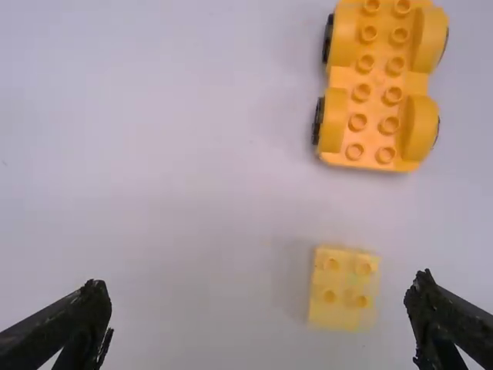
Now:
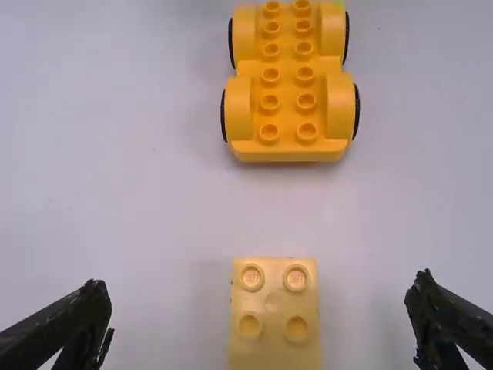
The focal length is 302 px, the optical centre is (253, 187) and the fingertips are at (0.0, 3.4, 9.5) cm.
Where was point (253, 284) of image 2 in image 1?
[333, 271]
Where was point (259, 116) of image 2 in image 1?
[348, 132]
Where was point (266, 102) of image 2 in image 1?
[356, 120]
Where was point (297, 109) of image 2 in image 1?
[382, 131]
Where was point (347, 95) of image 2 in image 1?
[430, 127]
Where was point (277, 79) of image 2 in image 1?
[368, 97]
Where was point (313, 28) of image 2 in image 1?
[410, 39]
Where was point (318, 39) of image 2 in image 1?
[412, 54]
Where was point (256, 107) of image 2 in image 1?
[346, 124]
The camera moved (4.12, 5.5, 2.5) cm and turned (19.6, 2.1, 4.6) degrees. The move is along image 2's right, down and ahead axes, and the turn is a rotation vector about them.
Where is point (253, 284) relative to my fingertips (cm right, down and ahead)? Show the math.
Same point in image 1: (333, 271)
Lens distortion: small
Corrected for the turn = (333, 271) rotated by (-19.6, -2.1, -4.6) degrees = (346, 390)
Parallax in y = 390 - 284 = 106 px
Pixels from centre = 390 - 187 = 203 px
Depth = (focal length * move down - pixels from centre * move ahead) / parallax = (302 * 5.5 - 203 * 2.5) / 106 = (1661 - 507.5) / 106 = 1153.5 / 106 = 10.9 cm
Right of the camera = (x - centre x) * depth / focal length = (253 - 253) * 10.9 / 302 = 0.0 cm
Down from the camera = (y - centre y) * depth / focal length = (284 - 187) * 10.9 / 302 = 3.5 cm
From the fingertips = (right, down, depth) - fingertips = (0.0, 3.5, 10.9) - (0.0, 3.4, 9.5) = (0.0, 0.1, 1.4) cm
Would the fingertips close on that exact spot? maybe
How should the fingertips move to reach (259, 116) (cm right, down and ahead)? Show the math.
Same point in image 1: (348, 132)
Lens distortion: small
Corrected for the turn = (348, 132) rotated by (-19.6, -2.1, -4.6) degrees = (335, 229)
Parallax in y = 229 - 116 = 113 px
Pixels from centre = 229 - 187 = 42 px
Depth = (focal length * move down - pixels from centre * move ahead) / parallax = (302 * 5.5 - 42 * 2.5) / 113 = (1661 - 105) / 113 = 1556 / 113 = 13.8 cm
Right of the camera = (x - centre x) * depth / focal length = (259 - 253) * 13.8 / 302 = 0.3 cm
Down from the camera = (y - centre y) * depth / focal length = (116 - 187) * 13.8 / 302 = -3.2 cm
From the fingertips = (right, down, depth) - fingertips = (0.3, -3.2, 13.8) - (0.0, 3.4, 9.5) = (0.3, -6.6, 4.3) cm
Would the fingertips close on that exact spot? no
